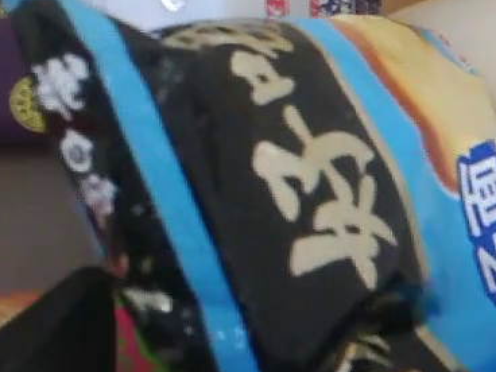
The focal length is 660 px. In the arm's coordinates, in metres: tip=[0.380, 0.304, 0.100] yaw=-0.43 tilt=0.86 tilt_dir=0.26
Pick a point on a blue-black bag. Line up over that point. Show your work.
Blue-black bag: at (308, 213)
Going straight down, the gripper lands at: (329, 309)
Gap right in the image ≈ -0.024 m
Gap up in the image ≈ 0.016 m
Image right, in the arm's axes = (cos(yaw), sin(yaw)) = (cos(-0.43), sin(-0.43)) = (0.909, -0.417)
Image up, in the arm's axes = (-sin(yaw), cos(yaw)) = (0.417, 0.909)
Move = gap right × image right + gap up × image up = -0.024 × (0.909, -0.417) + 0.016 × (0.417, 0.909) = (-0.015, 0.025) m
Target = tip + move = (0.380, 0.304) + (-0.015, 0.025) = (0.365, 0.329) m
Distance to move = √((-0.015)² + 0.025²) = 0.029 m
Lined up before moving (within 0.02 m)? 0.029 ≥ 0.02, so no
